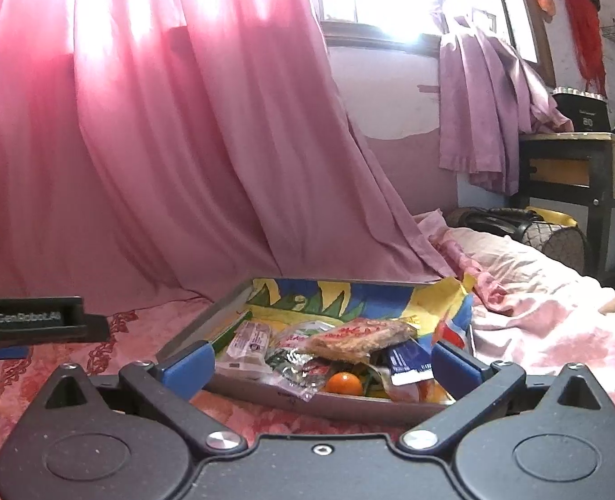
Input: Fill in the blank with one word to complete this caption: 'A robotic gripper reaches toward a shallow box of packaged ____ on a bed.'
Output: snacks
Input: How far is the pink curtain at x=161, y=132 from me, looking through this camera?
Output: approximately 60.0 cm
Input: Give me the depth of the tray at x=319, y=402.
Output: approximately 28.1 cm
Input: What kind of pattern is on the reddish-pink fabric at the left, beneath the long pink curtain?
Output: A floral pattern
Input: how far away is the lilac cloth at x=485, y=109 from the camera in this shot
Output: approximately 73.2 cm
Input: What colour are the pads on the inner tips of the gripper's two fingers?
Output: Blue
